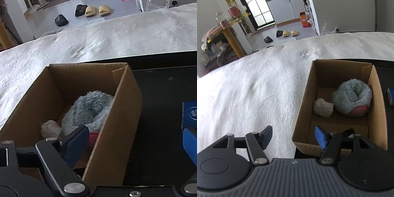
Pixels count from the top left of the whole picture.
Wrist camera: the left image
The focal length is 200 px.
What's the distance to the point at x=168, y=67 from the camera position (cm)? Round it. Approximately 36 centimeters.
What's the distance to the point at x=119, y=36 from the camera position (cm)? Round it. Approximately 52 centimeters.
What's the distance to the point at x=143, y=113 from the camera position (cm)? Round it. Approximately 31 centimeters.
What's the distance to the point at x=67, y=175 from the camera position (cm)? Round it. Approximately 7 centimeters.
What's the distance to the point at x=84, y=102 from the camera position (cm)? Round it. Approximately 27 centimeters.
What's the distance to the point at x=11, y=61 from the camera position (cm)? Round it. Approximately 64 centimeters.
